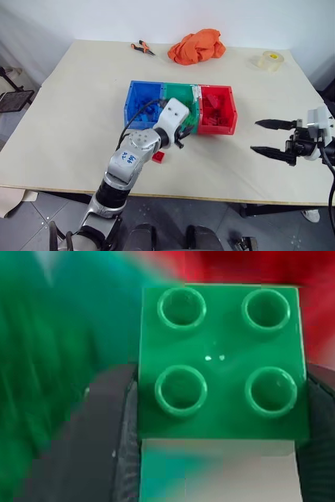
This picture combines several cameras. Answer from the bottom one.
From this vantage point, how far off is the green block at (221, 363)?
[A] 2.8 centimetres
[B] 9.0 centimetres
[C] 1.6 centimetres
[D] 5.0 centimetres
[B] 9.0 centimetres
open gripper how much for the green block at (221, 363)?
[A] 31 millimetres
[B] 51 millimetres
[A] 31 millimetres
